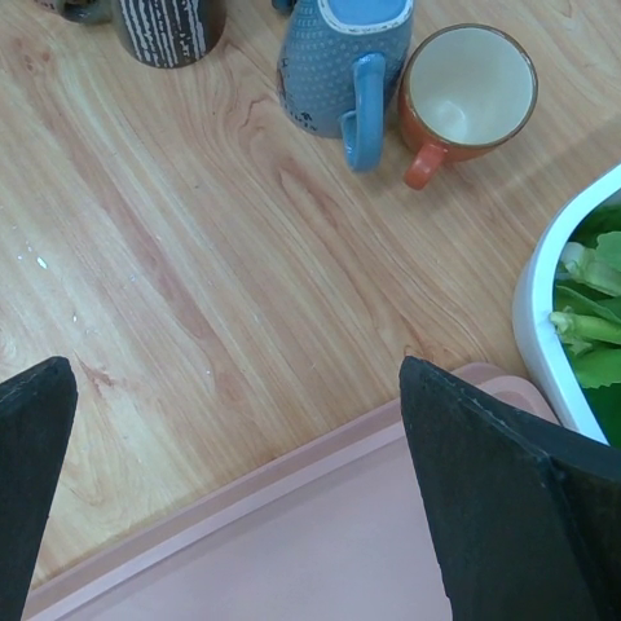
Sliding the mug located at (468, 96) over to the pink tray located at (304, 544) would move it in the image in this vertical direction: down.
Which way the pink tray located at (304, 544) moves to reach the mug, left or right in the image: right.
